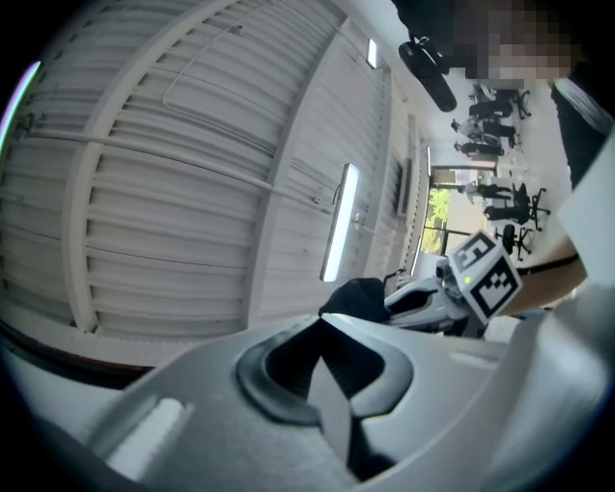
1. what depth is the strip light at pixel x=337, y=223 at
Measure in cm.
The strip light at pixel x=337, y=223 sits about 118.2 cm away.
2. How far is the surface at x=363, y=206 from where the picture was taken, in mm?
Roughly 2073 mm from the viewpoint.
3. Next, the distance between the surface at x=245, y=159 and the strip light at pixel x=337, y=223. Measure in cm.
They're about 90.8 cm apart.
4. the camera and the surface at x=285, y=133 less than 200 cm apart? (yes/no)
Yes
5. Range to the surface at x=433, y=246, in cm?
364.4 cm, roughly.
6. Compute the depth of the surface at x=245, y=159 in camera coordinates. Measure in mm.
Roughly 1018 mm from the viewpoint.
